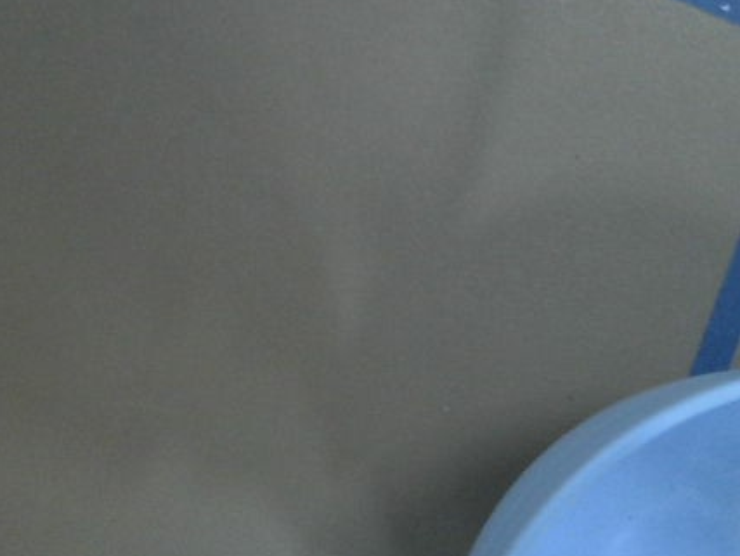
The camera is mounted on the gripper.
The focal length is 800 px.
From the camera's point of view, is the point at (196, 163) more than 0.23 metres away? Format: JSON
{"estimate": false}
How far would I have to move to get from the point at (312, 203) to the point at (631, 210) in a straight line? [meters] Format: JSON
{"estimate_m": 0.077}
Estimate the camera's range to the point at (401, 139). [meters] Format: JSON
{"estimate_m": 0.185}
How far is the point at (425, 428) located from the point at (71, 527)? [meters] Format: JSON
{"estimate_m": 0.083}
